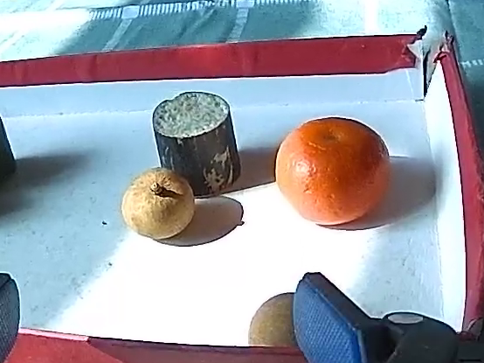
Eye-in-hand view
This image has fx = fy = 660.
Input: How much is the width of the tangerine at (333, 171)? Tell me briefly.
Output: The span of the tangerine at (333, 171) from edge to edge is 4.4cm.
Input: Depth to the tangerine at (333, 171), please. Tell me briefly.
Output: Relative to the camera, the tangerine at (333, 171) sits at a depth of 23.2cm.
